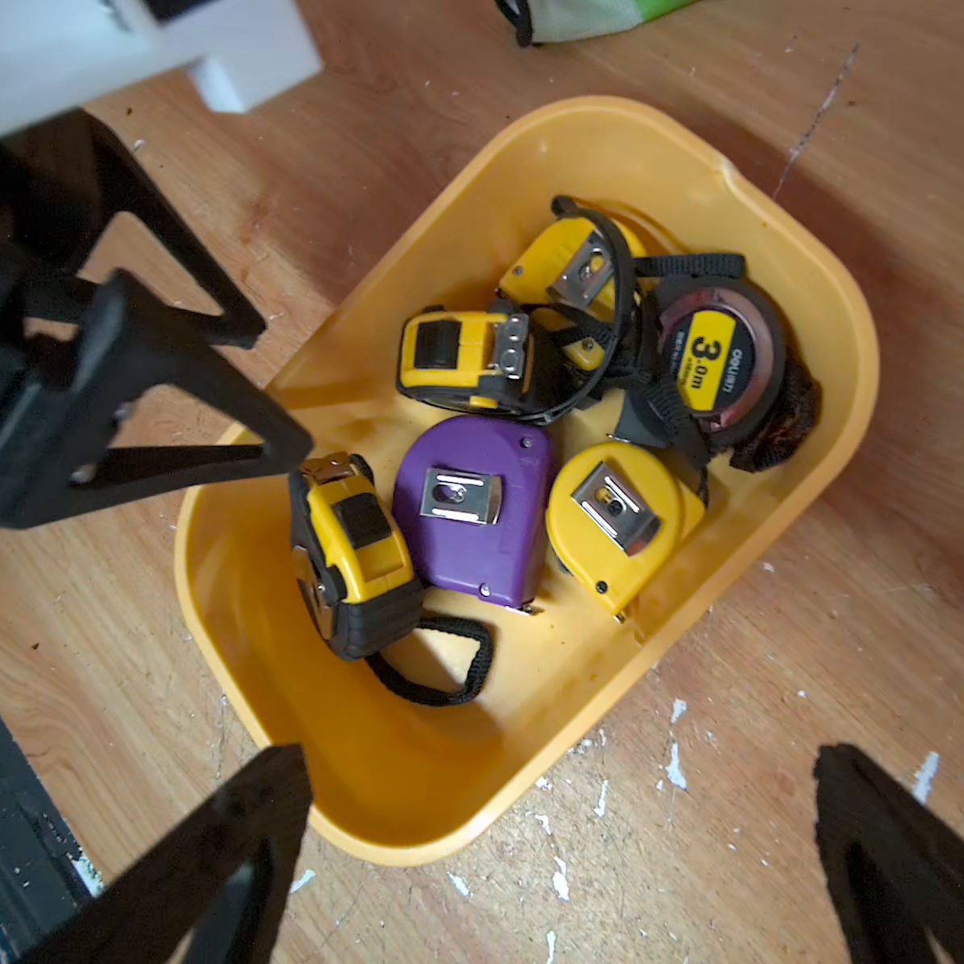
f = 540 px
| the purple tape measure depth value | 21.9cm |
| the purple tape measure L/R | left |
